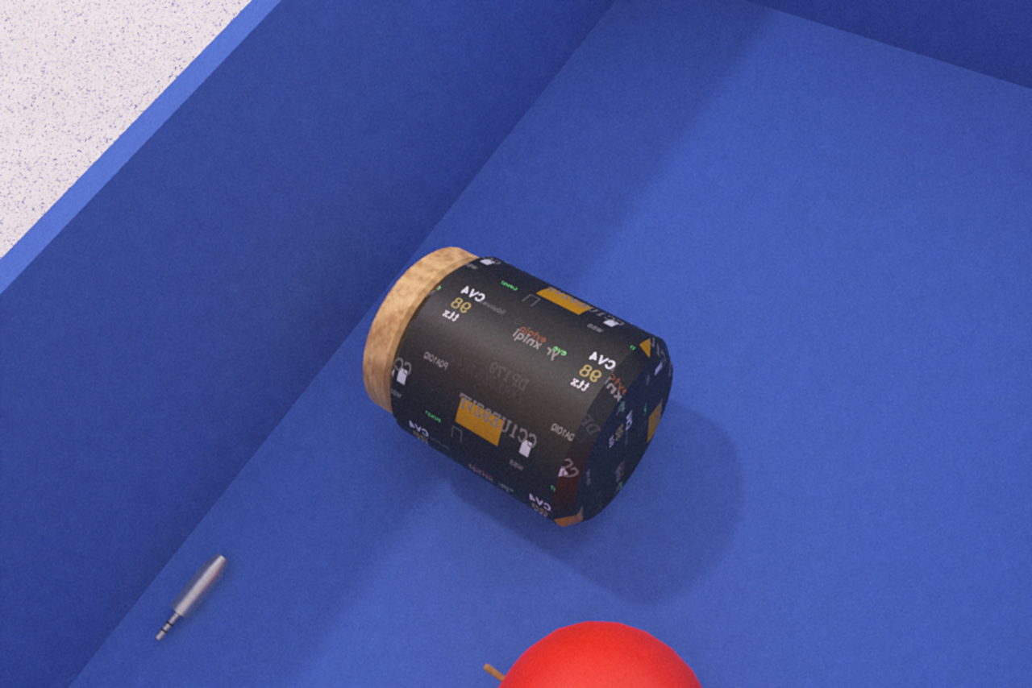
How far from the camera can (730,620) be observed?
1.210 ft

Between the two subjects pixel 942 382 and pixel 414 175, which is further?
pixel 414 175

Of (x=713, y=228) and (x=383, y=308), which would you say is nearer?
(x=383, y=308)

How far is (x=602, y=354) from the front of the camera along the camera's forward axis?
1.123 feet

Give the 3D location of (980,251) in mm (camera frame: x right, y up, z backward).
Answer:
(209, 41, -423)

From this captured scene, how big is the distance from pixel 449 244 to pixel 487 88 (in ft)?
0.263

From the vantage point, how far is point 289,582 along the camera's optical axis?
41.1cm

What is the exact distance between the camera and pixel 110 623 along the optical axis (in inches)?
16.20

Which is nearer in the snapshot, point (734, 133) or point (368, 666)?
point (368, 666)

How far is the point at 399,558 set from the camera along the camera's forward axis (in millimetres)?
406

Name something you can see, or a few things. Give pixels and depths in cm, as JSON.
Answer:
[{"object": "plug", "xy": [195, 591], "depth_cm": 40.7}]

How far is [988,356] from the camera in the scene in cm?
40.0

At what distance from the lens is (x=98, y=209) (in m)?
0.312

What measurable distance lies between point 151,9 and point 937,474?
0.548 metres

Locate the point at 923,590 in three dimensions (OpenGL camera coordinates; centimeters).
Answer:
(15.6, -9.5, -36.1)

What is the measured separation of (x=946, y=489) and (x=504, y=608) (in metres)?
0.185

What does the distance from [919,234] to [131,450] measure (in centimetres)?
35.6

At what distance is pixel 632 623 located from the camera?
14.78 inches
